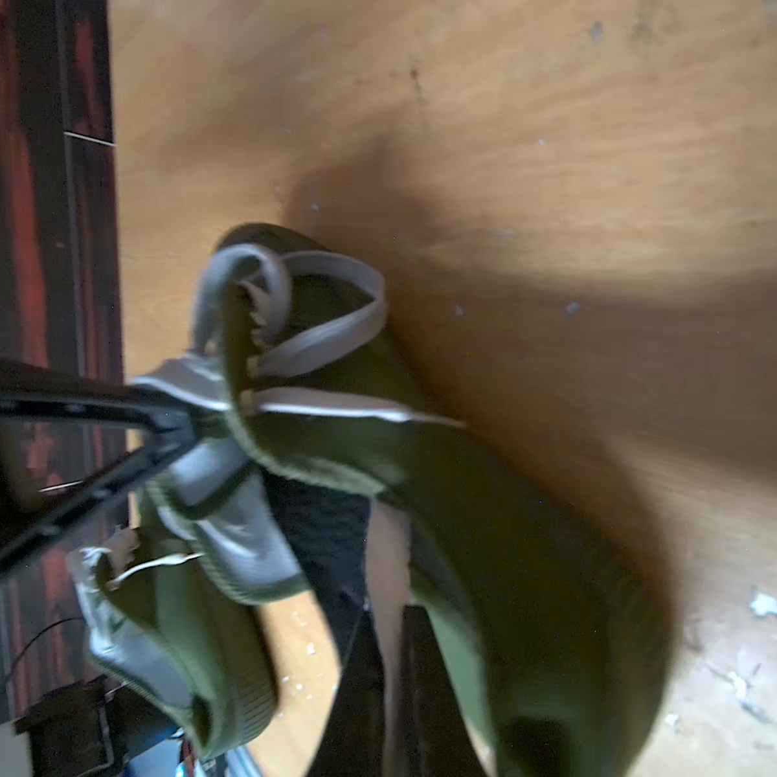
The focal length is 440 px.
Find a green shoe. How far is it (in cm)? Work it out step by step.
Position in the image: (172, 638)
Edge pixels: (86, 547), (262, 729)
Apparent span = √((262 − 86)² + (729 − 547)²) = 253 px
Actual span ≈ 19.3 cm
Distance = focal length × actual span / apparent span = 440 × 19.3 / 253 = 33.6 cm
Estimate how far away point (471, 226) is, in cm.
16.8
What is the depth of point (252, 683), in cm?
31.7
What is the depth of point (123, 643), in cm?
37.0
